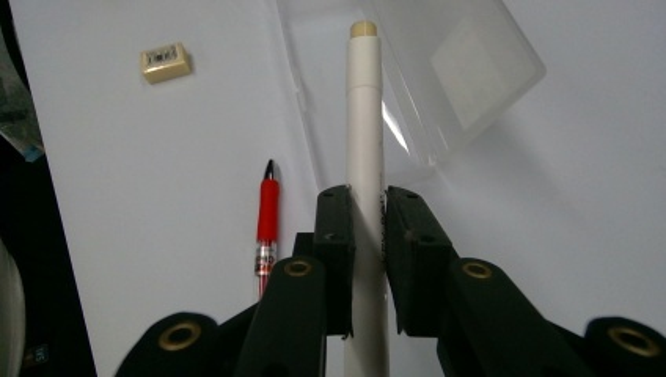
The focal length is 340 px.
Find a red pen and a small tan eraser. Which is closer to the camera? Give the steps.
Red pen: pixel (267, 223), depth ≈ 19.9 cm
Small tan eraser: pixel (165, 60), depth ≈ 25.3 cm
Comparison: 19.9 < 25.3
Closer to the camera: red pen
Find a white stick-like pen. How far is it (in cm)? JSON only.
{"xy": [366, 346], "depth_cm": 8.4}
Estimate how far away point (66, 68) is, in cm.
27.3
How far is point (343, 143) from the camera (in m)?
0.230
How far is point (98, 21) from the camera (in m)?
0.296
